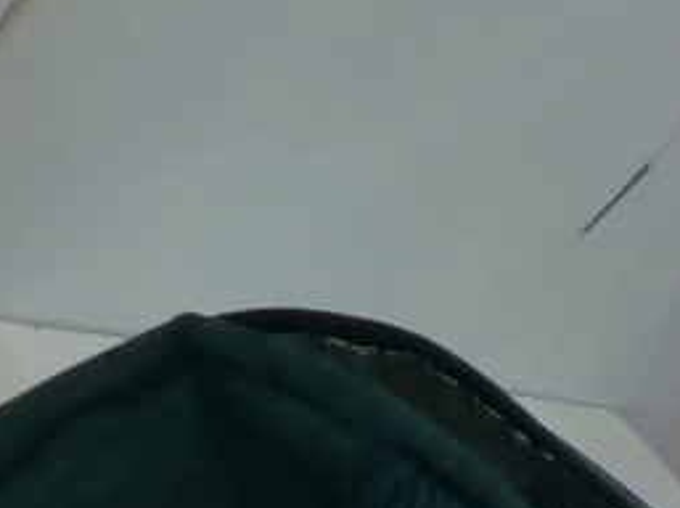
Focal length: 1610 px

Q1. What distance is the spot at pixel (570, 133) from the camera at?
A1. 670 mm

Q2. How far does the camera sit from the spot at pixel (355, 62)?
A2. 544 mm

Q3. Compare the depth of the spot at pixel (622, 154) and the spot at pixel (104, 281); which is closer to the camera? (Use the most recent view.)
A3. the spot at pixel (104, 281)

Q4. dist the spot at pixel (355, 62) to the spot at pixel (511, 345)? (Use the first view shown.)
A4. 291 mm

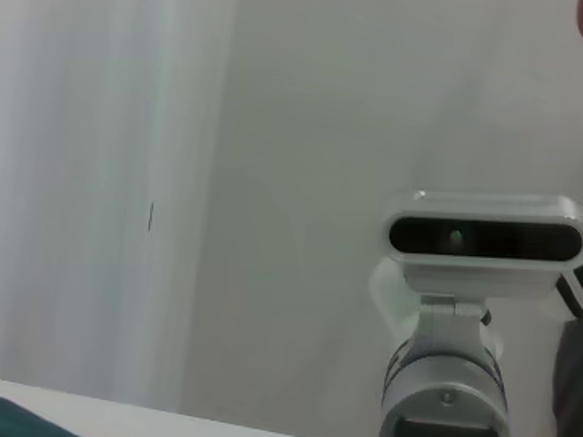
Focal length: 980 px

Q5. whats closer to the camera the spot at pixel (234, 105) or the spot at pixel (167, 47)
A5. the spot at pixel (167, 47)

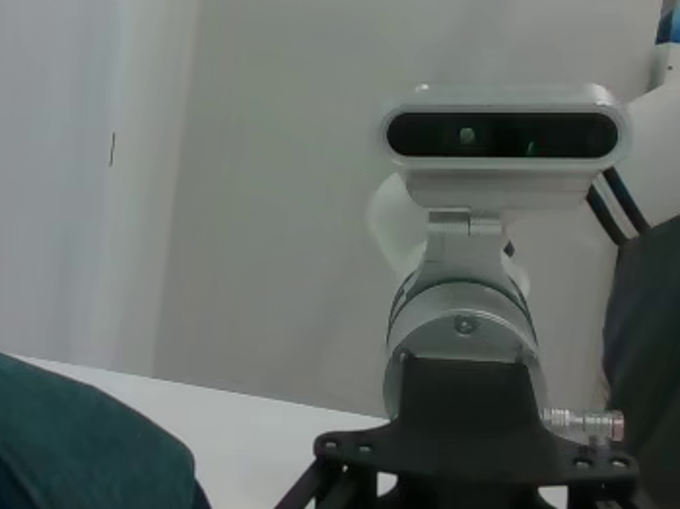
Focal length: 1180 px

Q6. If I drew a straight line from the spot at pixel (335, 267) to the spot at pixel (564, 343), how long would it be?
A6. 367 mm

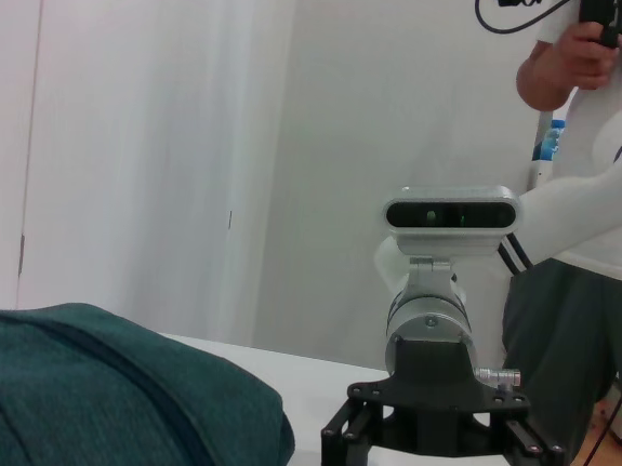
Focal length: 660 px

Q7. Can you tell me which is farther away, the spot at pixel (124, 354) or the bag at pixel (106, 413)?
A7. the spot at pixel (124, 354)

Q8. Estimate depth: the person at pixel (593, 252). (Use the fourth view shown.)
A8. 960 mm

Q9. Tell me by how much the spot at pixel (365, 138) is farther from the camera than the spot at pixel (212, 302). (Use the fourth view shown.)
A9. 434 mm

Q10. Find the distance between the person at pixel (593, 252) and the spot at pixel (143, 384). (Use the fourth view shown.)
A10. 857 mm

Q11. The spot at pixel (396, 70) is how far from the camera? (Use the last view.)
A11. 1862 mm

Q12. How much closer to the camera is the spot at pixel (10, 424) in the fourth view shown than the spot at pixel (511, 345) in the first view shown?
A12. 593 mm

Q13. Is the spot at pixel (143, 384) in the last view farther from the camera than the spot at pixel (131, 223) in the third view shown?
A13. no

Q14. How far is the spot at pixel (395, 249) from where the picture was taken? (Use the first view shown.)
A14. 658 mm

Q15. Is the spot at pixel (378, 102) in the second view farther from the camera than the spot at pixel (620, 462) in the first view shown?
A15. yes

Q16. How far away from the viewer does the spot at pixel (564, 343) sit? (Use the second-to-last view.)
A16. 1852 mm

